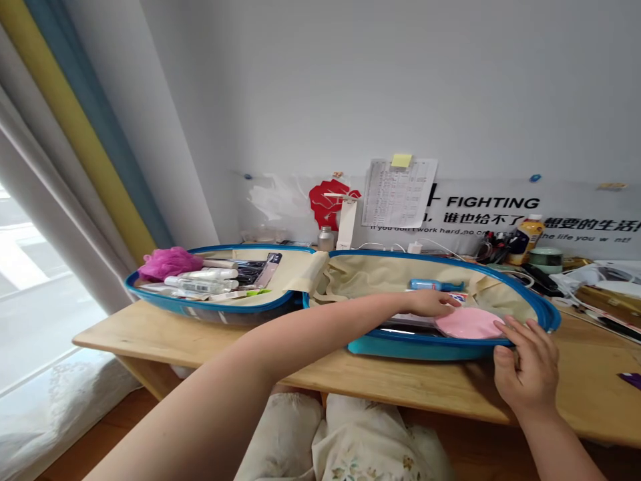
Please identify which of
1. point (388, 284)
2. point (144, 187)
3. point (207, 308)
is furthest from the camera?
point (144, 187)

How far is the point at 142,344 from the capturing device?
1.334 ft

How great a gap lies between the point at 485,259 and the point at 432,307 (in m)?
0.57

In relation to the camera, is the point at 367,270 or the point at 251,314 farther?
the point at 367,270

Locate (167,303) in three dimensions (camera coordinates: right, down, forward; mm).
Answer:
(-293, 162, 420)

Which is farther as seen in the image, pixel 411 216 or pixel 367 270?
pixel 411 216

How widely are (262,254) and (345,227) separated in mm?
327

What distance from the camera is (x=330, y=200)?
0.79 meters

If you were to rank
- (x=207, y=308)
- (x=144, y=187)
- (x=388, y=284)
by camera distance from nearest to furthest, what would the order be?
(x=207, y=308), (x=388, y=284), (x=144, y=187)

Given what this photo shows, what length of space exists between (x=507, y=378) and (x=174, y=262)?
0.67 meters

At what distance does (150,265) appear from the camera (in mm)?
516

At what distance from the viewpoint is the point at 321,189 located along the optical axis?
30.88 inches

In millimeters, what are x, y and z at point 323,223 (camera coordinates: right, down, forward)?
(14, -92, 848)

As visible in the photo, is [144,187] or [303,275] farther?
[144,187]

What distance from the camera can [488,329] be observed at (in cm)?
31.4

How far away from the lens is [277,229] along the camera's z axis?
919 millimetres

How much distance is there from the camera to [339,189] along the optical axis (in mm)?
758

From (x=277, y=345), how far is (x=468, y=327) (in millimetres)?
315

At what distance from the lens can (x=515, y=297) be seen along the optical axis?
40.2 centimetres

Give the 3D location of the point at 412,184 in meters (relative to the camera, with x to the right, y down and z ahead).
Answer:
(0.311, -0.249, 0.697)

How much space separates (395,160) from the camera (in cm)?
66.1

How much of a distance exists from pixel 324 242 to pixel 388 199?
12.39 inches

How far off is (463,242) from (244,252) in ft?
2.56
